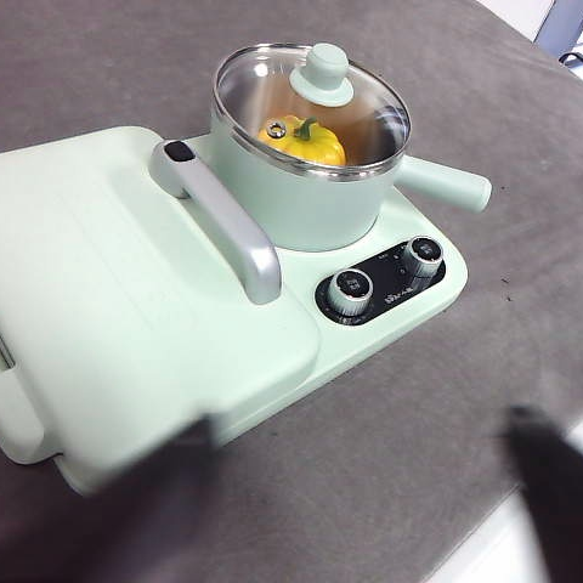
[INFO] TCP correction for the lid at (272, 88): left 7.6 centimeters; up 6.9 centimeters
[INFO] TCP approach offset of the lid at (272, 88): 38.1 centimeters
